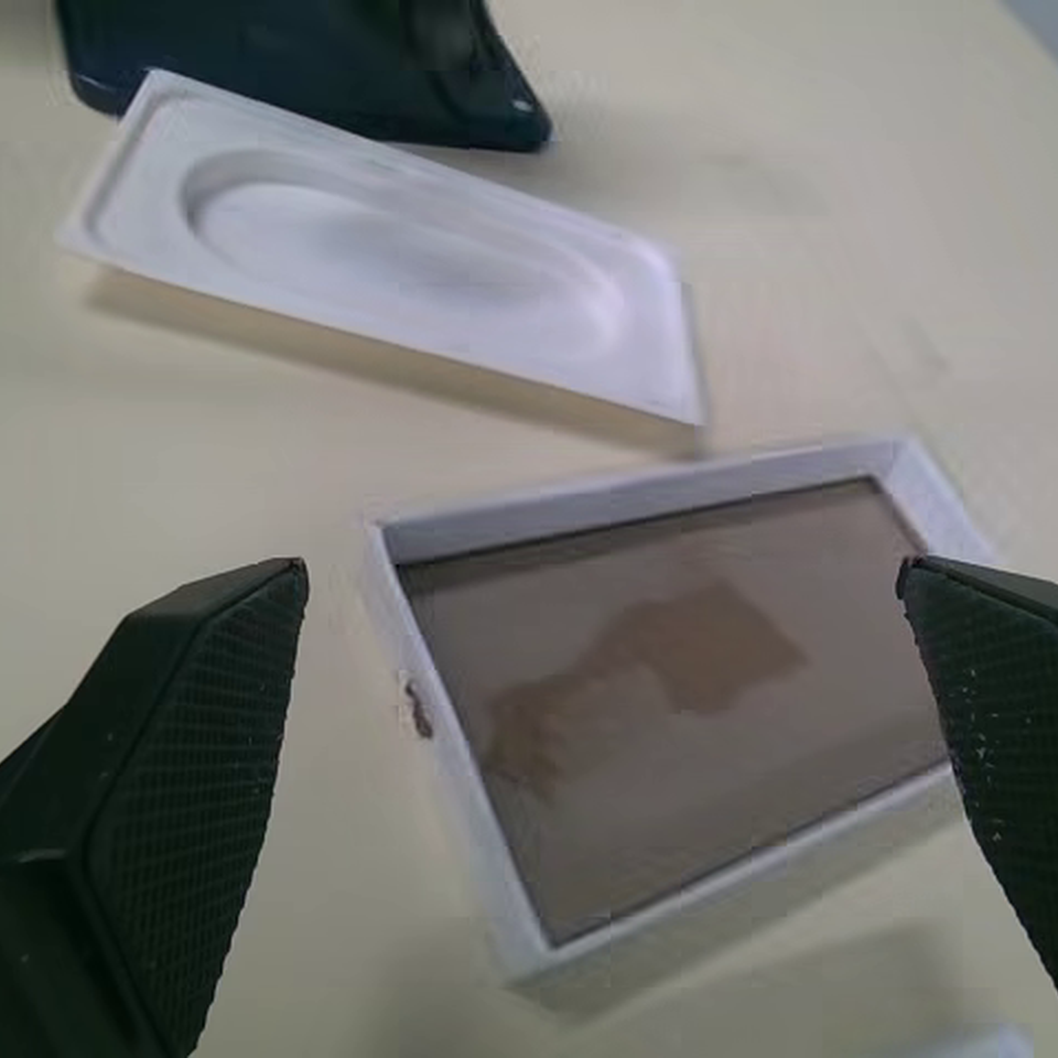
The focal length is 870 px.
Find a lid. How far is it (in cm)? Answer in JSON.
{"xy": [228, 197], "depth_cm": 25.5}
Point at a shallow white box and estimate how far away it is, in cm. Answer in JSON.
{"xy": [543, 935], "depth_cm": 16.0}
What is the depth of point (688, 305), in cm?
30.8
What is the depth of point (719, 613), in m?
0.227
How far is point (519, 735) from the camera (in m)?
0.186
